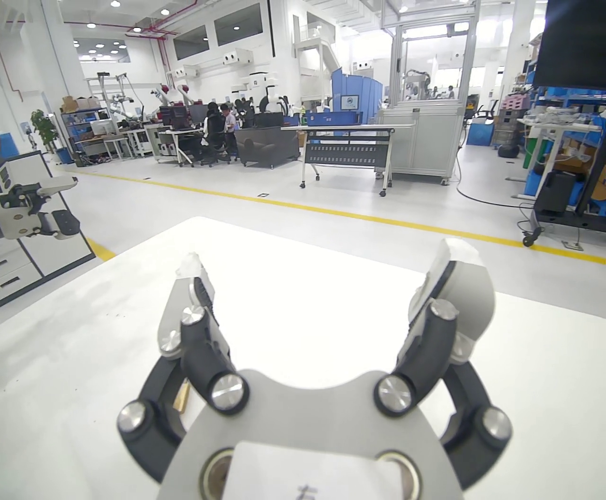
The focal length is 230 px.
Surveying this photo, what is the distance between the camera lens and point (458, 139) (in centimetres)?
243.8

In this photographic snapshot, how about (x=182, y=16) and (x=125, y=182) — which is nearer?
(x=125, y=182)

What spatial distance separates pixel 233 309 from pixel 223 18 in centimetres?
808.7

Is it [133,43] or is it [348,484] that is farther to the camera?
[133,43]

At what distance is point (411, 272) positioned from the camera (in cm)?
44.1

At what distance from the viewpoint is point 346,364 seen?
298mm

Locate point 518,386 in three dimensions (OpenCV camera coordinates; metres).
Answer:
(0.262, 0.180, 0.249)

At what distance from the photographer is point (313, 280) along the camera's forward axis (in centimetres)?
44.7

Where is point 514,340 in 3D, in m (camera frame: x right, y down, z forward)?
(0.301, 0.144, 0.300)

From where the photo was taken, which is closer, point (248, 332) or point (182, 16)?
point (248, 332)

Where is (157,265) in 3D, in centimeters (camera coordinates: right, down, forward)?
(-35.2, 6.4, 53.2)

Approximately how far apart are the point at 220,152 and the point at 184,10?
4456mm

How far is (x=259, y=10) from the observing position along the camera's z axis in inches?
208.19

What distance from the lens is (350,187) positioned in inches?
115.28

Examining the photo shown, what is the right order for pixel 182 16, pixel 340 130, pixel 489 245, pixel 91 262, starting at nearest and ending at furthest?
pixel 489 245
pixel 91 262
pixel 340 130
pixel 182 16

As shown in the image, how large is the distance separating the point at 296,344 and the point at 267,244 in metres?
0.292

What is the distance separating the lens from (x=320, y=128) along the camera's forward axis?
104.05 inches

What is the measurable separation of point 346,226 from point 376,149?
1084 mm

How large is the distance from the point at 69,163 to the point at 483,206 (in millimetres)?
8394

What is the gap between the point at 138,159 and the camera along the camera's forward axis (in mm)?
5429

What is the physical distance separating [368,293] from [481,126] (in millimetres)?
5483

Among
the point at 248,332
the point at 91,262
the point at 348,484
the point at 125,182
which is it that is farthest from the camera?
the point at 125,182

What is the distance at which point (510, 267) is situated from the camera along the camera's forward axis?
4.534 feet
